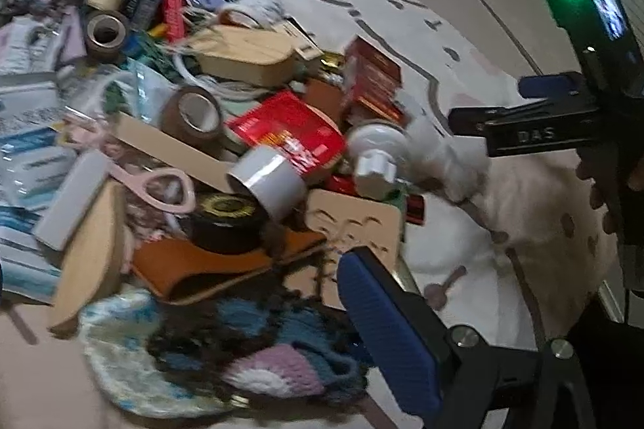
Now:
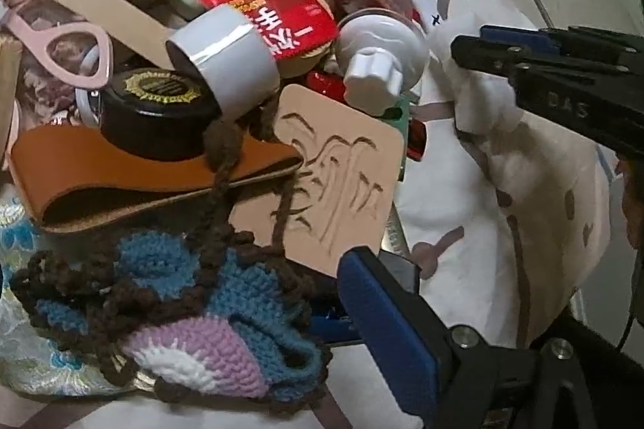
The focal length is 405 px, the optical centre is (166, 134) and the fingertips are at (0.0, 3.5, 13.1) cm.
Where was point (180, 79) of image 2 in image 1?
[239, 199]
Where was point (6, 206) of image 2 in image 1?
[133, 295]
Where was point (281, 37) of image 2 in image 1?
[304, 158]
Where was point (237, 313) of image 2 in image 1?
[296, 341]
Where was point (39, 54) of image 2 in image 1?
[139, 192]
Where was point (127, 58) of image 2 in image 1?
[199, 189]
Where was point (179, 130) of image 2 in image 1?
[243, 232]
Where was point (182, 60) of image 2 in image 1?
[239, 186]
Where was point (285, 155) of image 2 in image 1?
[315, 239]
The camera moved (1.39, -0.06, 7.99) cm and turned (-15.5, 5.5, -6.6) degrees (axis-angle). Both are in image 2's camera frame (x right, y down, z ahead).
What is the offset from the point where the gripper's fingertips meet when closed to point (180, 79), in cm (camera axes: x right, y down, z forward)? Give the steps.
In image 1: (239, 199)
Lens distortion: too large to triangulate
Estimated depth ≈ 15.0 cm
Right of the camera = (x - centre x) · depth / focal length = (180 - 166) · 15.0 / 405 = 0.5 cm
Down from the camera = (y - centre y) · depth / focal length = (79 - 134) · 15.0 / 405 = -2.0 cm
Offset = (right, down, depth) - fingertips = (0.5, -2.0, 15.0) - (0.0, 3.5, 13.1) = (0.5, -5.5, 1.9) cm
Would closing now pinch that exact spot? no
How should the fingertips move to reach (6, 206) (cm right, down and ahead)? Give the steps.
In image 1: (133, 295)
Lens distortion: too large to triangulate
Estimated depth ≈ 14.2 cm
Right of the camera ≈ -6.0 cm
Down from the camera ≈ 2.7 cm
Offset = (right, down, depth) - fingertips = (-6.0, 2.7, 14.2) - (0.0, 3.5, 13.1) = (-6.0, -0.8, 1.1) cm
Would closing now pinch that exact spot? no
